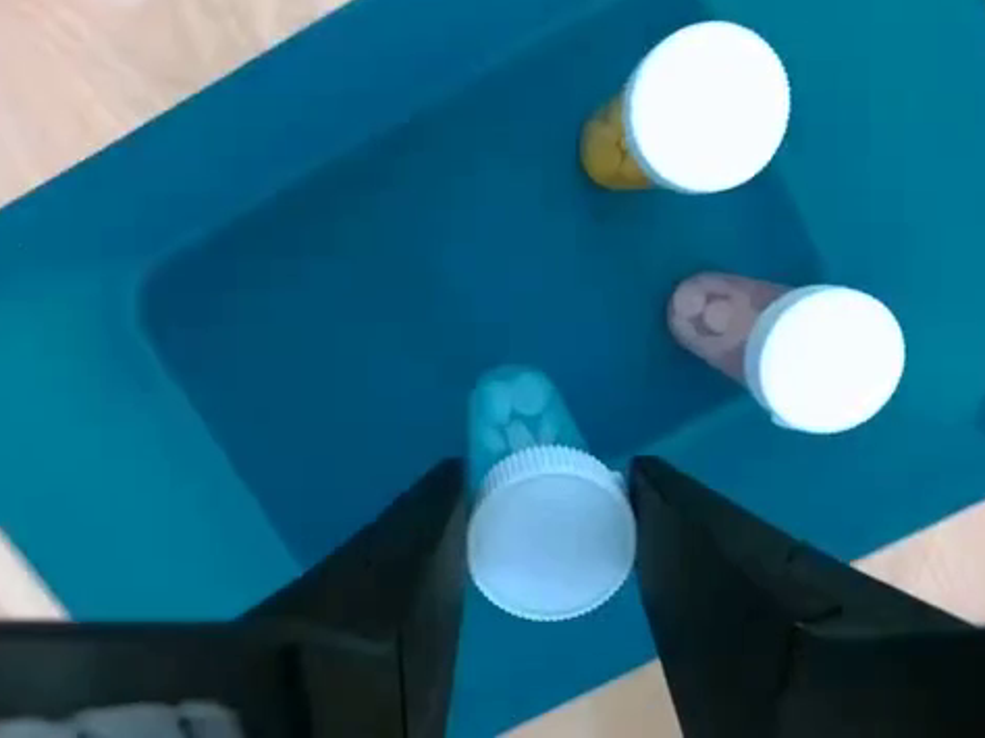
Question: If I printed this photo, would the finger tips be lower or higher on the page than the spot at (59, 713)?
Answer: Higher

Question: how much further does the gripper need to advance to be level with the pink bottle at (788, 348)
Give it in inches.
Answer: About 0.5 inches

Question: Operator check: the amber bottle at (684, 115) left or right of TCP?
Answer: Right

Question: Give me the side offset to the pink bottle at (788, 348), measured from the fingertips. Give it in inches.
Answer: Right 1.7 inches

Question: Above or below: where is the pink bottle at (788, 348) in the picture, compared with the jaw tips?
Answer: Above

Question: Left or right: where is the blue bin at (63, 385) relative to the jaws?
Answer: Left

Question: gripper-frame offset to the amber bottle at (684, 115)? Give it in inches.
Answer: Right 0.9 inches, up 2.2 inches and forward 0.7 inches

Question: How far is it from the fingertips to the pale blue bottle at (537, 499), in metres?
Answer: About 0.010 metres

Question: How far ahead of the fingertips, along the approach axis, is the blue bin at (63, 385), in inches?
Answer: About 1.4 inches

